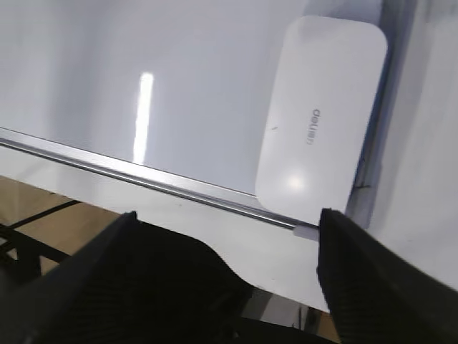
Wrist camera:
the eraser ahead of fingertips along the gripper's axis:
0.112 meters.
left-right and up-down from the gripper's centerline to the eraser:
0.060 meters right / 0.002 meters up.
